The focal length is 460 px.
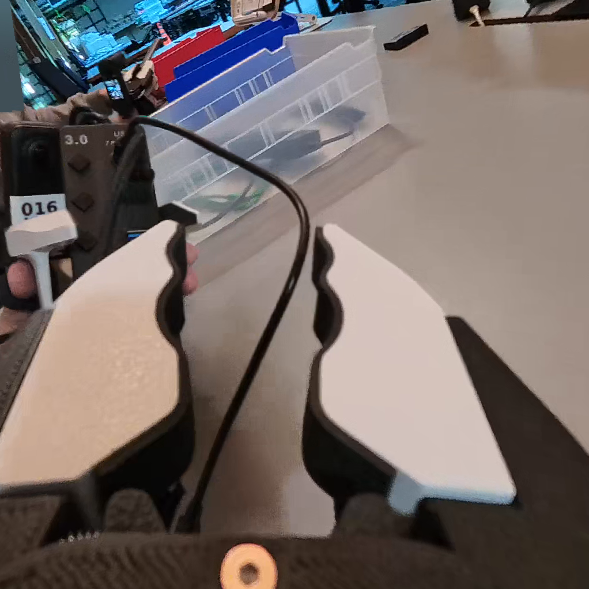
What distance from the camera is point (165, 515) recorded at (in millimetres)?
247

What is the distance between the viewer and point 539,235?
0.296 m

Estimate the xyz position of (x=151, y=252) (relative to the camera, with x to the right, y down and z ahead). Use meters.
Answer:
(-0.036, -0.011, 0.109)

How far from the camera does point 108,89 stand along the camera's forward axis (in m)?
1.121

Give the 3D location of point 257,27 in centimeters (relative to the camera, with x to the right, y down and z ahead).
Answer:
(-8.6, -59.2, 96.6)

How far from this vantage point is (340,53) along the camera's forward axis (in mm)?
436

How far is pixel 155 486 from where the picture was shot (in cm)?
7.5

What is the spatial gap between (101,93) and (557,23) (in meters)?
1.020

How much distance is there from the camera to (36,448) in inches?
2.60

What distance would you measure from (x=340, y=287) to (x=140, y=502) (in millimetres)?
60

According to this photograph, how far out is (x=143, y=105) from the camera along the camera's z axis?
1048 millimetres

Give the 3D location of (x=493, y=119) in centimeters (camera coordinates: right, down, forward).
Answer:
(17.6, -16.1, 42.6)

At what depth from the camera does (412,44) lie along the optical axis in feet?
2.301

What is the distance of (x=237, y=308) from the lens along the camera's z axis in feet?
1.186

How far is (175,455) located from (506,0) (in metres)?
0.818
